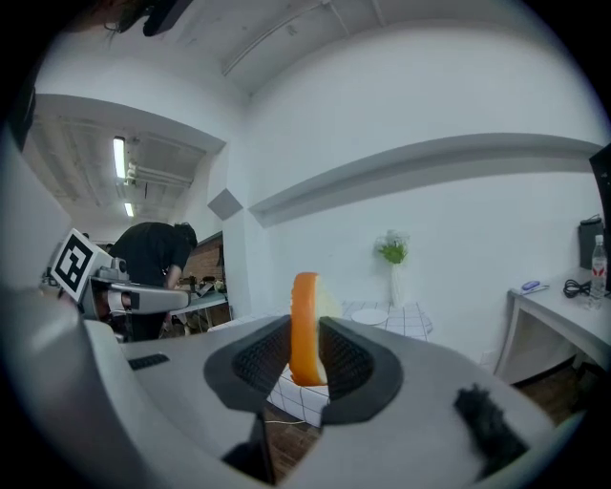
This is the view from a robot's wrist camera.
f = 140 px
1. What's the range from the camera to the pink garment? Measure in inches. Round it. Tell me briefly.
I can't answer that: there isn't a pink garment in the photo.
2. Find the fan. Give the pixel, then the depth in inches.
I don't see any fan in this image.
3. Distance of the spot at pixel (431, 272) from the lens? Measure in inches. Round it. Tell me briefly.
The distance from the camera to the spot at pixel (431, 272) is 21 inches.
